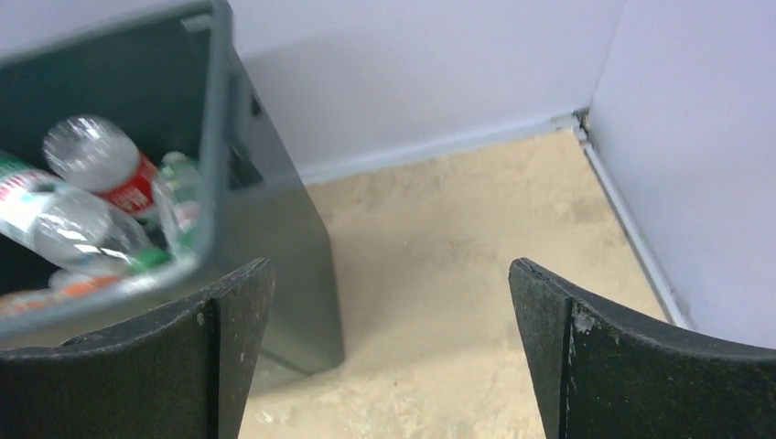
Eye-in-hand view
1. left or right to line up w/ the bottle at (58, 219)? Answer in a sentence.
In the photo, the bottle at (58, 219) is found to the left of the gripper.
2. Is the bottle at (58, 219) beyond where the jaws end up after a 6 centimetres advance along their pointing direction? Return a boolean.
True
